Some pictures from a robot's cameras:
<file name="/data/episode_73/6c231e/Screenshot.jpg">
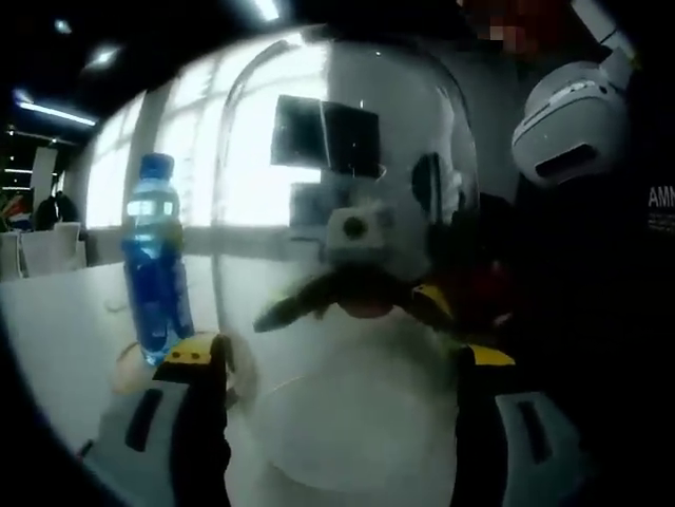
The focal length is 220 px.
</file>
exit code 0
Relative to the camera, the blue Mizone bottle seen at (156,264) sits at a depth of 14 cm.
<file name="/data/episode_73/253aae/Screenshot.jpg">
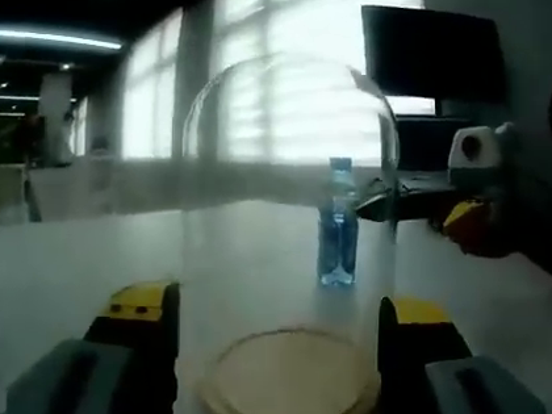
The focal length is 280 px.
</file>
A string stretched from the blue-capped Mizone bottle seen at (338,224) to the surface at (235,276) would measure 21 cm.
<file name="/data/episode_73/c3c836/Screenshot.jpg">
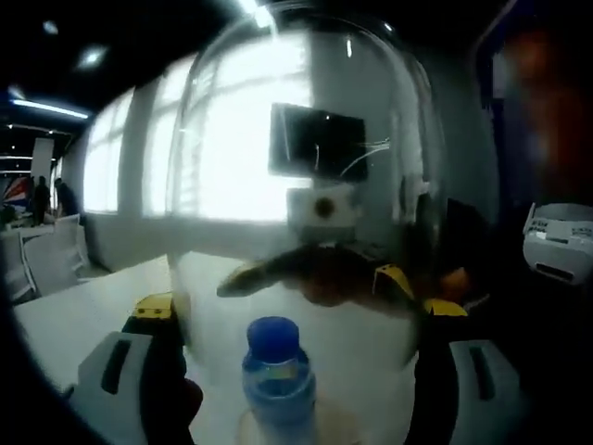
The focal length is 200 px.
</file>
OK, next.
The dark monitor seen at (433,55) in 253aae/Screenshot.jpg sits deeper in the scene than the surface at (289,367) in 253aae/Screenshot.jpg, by 58 cm.
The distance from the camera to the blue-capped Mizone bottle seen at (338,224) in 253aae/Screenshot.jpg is 43 cm.
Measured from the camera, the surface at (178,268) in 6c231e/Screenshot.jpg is 17 cm away.
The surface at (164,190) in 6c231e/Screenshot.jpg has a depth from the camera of 15 cm.
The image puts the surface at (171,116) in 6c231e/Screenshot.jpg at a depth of 147 cm.
